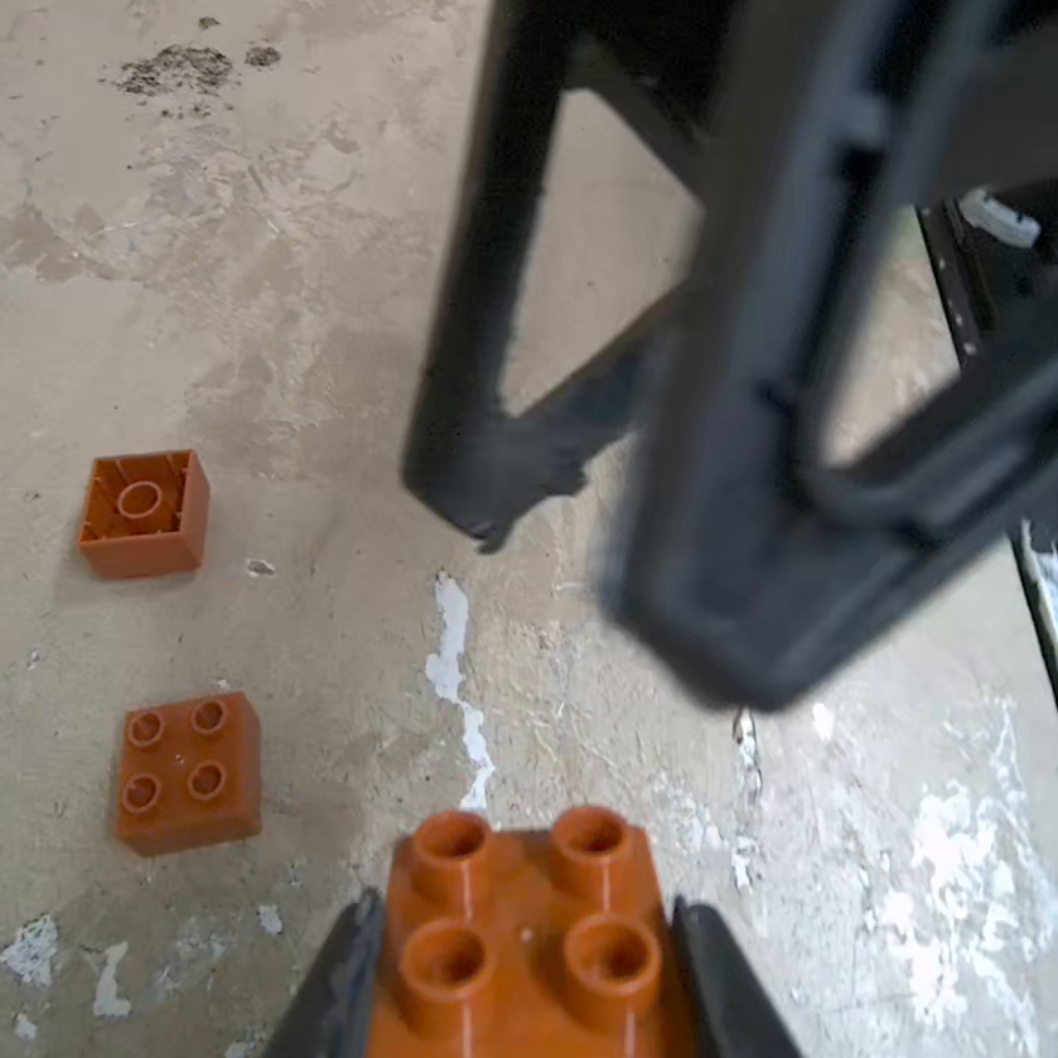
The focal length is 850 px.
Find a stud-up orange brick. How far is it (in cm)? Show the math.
Pixel: (189, 749)
Edge pixels: (117, 773), (260, 773)
Apparent size = 260 - 117 = 143 px
Actual size ≈ 3.7 cm
Distance from the camera = focal length × actual size / apparent size = 850 × 3.7 / 143 = 22.0 cm
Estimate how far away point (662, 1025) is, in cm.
8.0
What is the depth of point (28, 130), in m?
0.415
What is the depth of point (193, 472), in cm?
27.3
